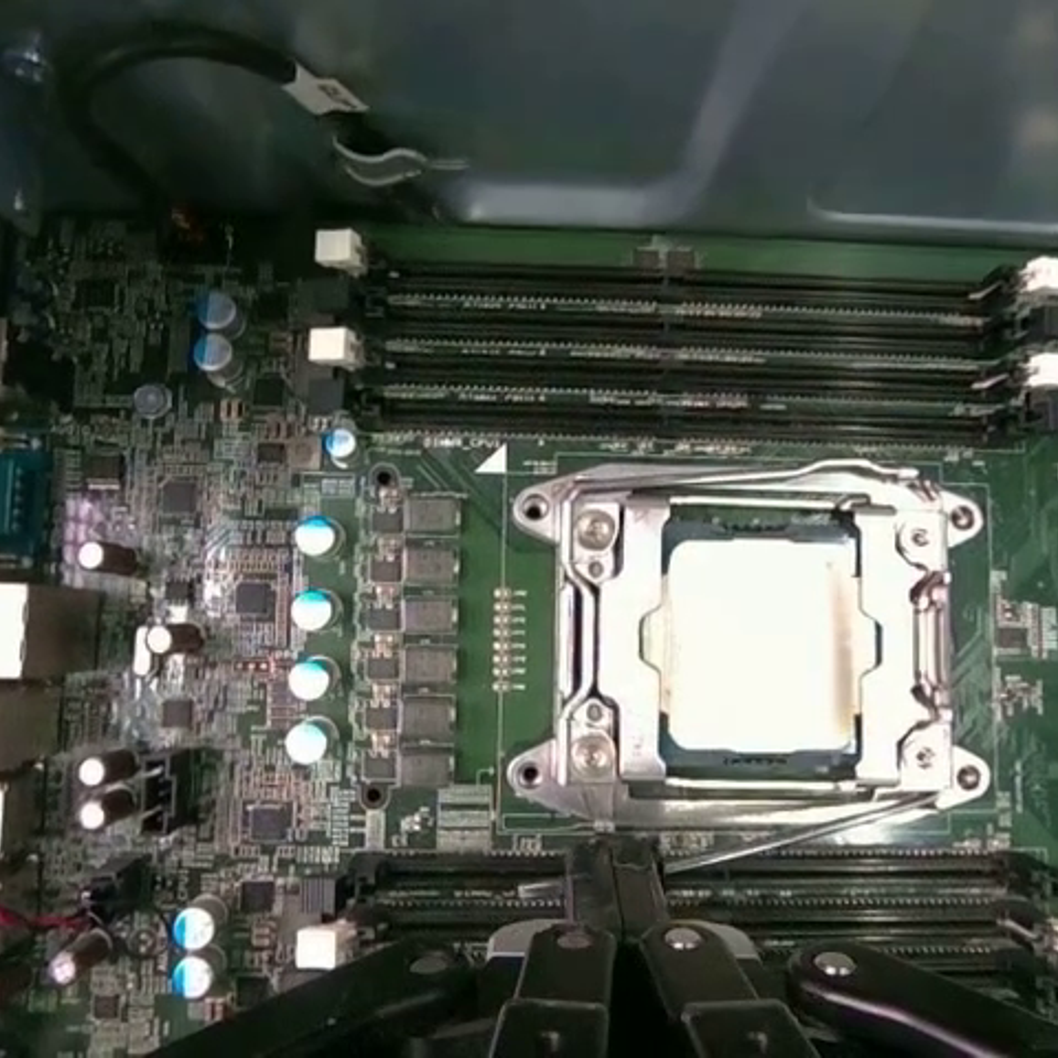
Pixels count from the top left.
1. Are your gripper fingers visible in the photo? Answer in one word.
Yes
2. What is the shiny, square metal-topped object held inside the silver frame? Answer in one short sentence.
It is a computer processor seated in its socket.
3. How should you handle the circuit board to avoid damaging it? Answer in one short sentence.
Avoid pressing on or scraping its small components, and guard against static discharge.
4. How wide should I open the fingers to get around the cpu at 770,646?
1.9 in
